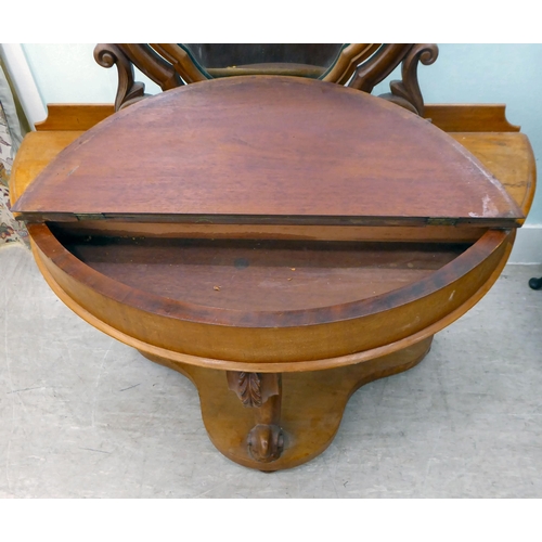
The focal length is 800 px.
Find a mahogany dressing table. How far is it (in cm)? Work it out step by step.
Location: (272, 241)
Edge pixels: (34, 241), (511, 241)
Apparent size = 511 − 34 = 477 px
True size ≈ 95.6 cm
Distance from the camera = focal length × true size ÷ apparent size = 800 × 95.6 ÷ 477 = 160.3 cm
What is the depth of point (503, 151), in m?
1.862
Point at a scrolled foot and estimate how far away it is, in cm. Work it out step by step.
Location: (266, 442)
Edge pixels: (262, 462), (268, 425)
Apparent size = √((268 − 262)² + (462 − 425)²) = 37 px
True size ≈ 8.8 cm
Distance from the camera = focal length × true size ÷ apparent size = 800 × 8.8 ÷ 37 = 190.3 cm
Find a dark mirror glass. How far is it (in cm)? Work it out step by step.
Location: (265, 59)
Edge pixels: (180, 46), (336, 59)
Apparent size = √((336 − 180)² + (59 − 46)²) = 157 px
True size ≈ 38.6 cm
Distance from the camera = focal length × true size ÷ apparent size = 800 × 38.6 ÷ 157 = 196.7 cm
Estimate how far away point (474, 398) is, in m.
2.123
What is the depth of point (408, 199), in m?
1.552
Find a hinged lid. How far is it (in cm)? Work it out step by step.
Location: (269, 163)
Edge pixels: (52, 163), (503, 189)
Apparent size = √((503 − 52)² + (189 − 163)²) = 452 px
True size ≈ 92.8 cm
Distance from the camera = focal length × true size ÷ apparent size = 800 × 92.8 ÷ 452 = 164.2 cm
